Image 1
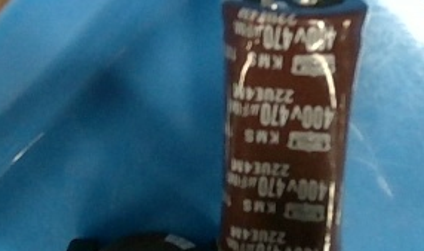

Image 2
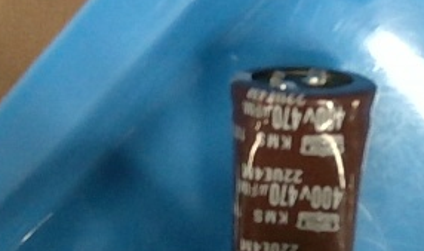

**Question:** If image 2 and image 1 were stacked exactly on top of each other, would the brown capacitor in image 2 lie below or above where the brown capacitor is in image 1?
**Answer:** Below.

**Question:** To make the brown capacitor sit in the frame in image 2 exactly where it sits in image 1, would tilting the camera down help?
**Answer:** Yes.

